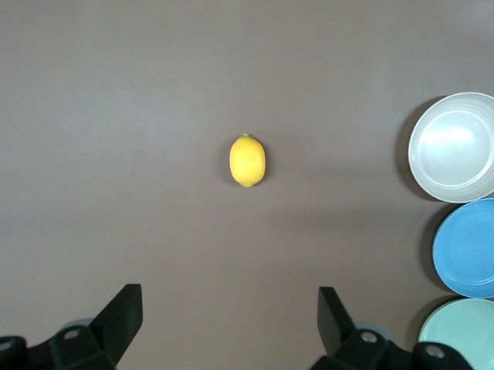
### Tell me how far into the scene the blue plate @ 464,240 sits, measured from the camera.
approx. 23 inches

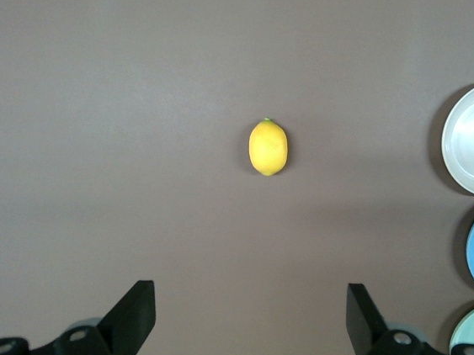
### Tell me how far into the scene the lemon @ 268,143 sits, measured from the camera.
approx. 20 inches

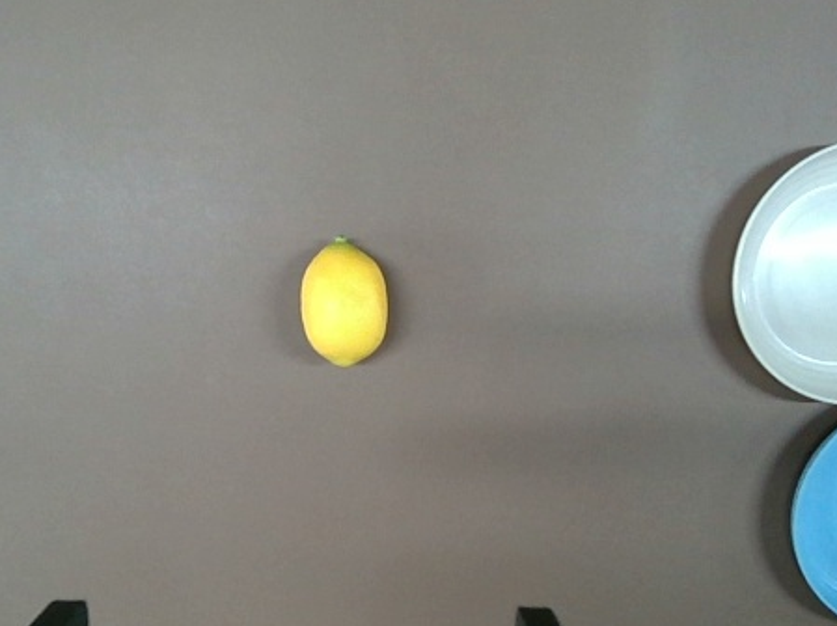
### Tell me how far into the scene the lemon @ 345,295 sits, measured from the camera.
approx. 20 inches

